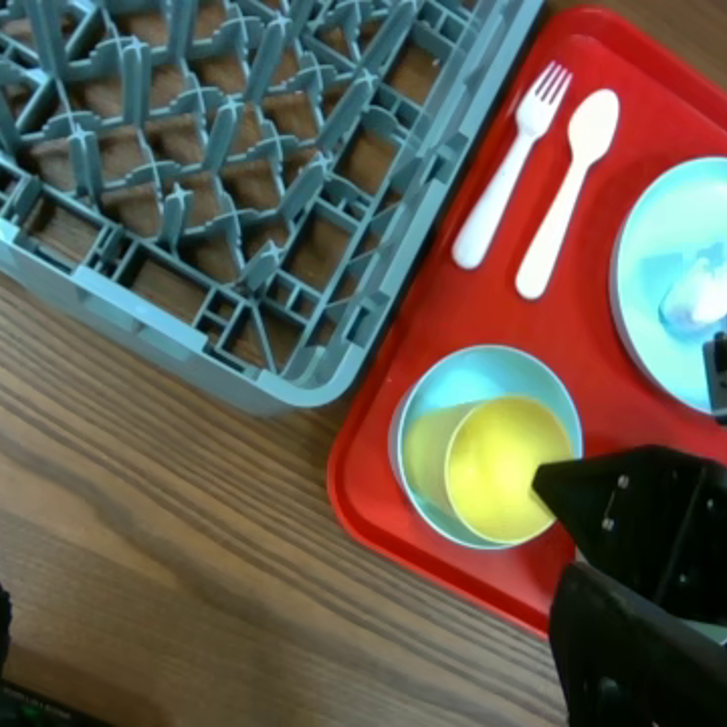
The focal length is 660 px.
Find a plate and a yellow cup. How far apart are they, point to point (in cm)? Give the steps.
Plate: at (715, 192), depth ≈ 47.1 cm
Yellow cup: at (477, 445), depth ≈ 33.7 cm
Gap in the image plane ≈ 27.2 cm
Depth gap = 47.1 - 33.7 = 13.4 cm
Total distance = sqrt(gap in the image plane^2 + depth gap^2) = sqrt(27.2^2 + 13.4^2) = 30.3 cm
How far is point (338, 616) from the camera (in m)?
0.404
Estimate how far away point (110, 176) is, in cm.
38.8
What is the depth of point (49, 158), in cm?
38.0
